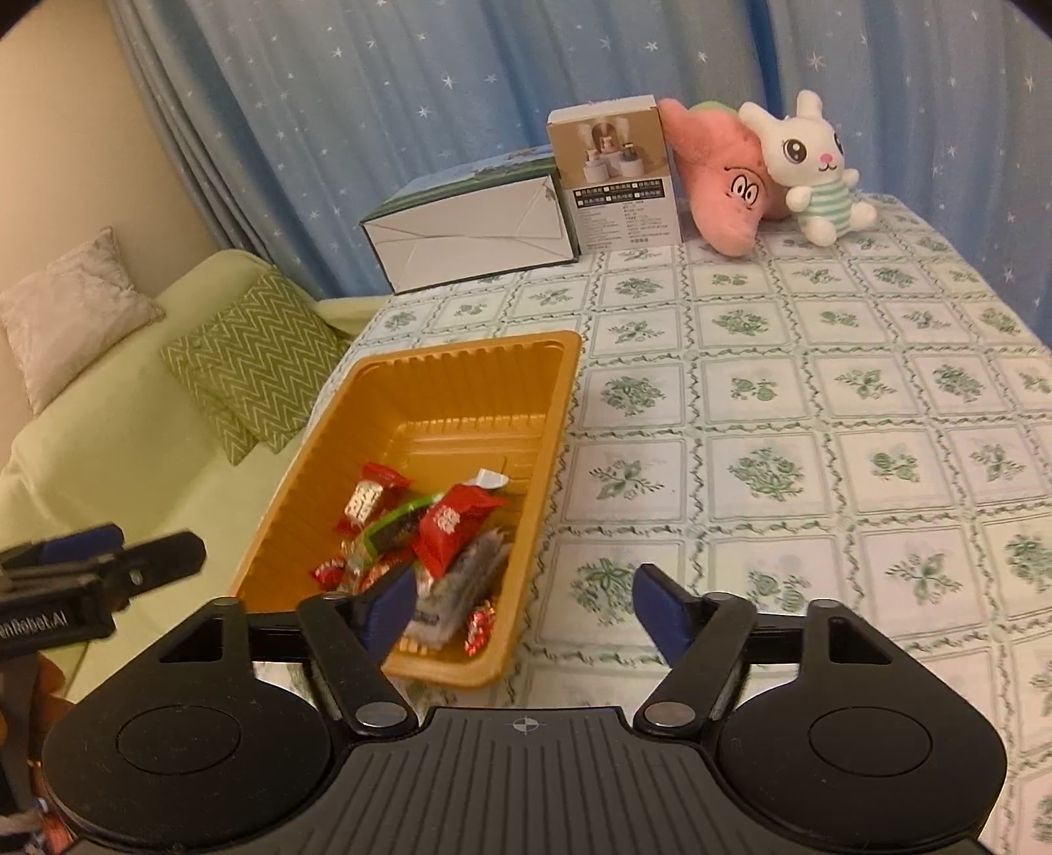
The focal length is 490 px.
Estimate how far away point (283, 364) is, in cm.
113.7
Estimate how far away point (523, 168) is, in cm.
55.0
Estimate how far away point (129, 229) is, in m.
1.04
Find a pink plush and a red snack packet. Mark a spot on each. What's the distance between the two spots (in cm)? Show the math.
Pink plush: at (728, 185), depth ≈ 48.7 cm
Red snack packet: at (451, 523), depth ≈ 30.4 cm
Gap in the image plane ≈ 46.6 cm
Depth gap = 48.7 − 30.4 = 18.3 cm
Straight-line distance = √(gap in the image plane² + depth gap²) = √(46.6² + 18.3²) = 50.1 cm
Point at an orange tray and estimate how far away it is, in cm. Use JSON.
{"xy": [444, 414], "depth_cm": 44.4}
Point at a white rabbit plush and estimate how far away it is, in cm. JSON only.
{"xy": [801, 146], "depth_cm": 40.7}
